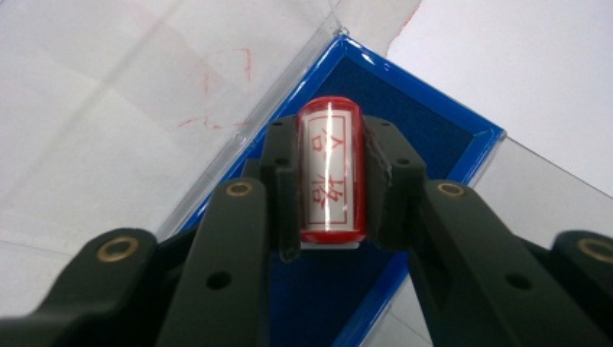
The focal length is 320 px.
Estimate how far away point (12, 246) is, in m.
0.15
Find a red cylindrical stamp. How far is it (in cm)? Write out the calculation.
Location: (330, 136)
Edge pixels: (329, 97), (333, 243)
Span in pixels = √((333 - 329)² + (243 - 97)²) = 146 px
Physical span ≈ 4.8 cm
Depth = focal length · physical span / span in pixels = 320 · 4.8 / 146 = 10.5 cm
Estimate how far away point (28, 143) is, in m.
0.16
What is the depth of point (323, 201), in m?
0.10
